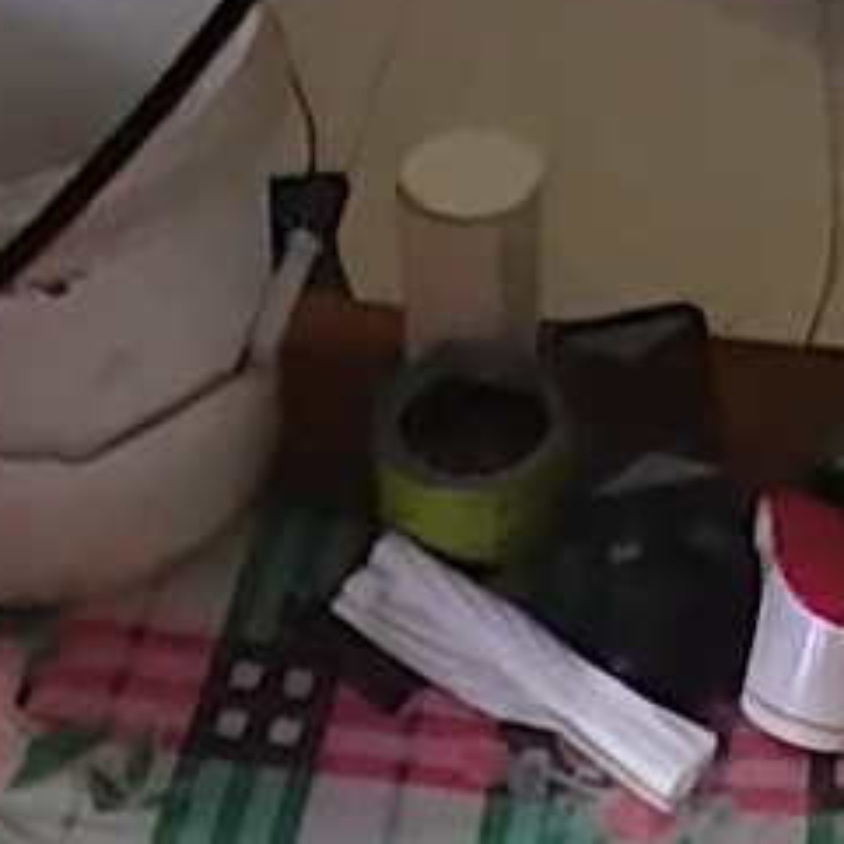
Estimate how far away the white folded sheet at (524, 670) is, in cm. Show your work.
Endpoints: (355, 569), (695, 782)
Real size ≈ 18.3 cm
Apparent size = √((695 - 355)² + (782 - 569)²) = 401 px
Focal length ≈ 2060 px
Distance from the camera = focal length × real size / apparent size = 2060 × 18.3 / 401 = 94.0 cm
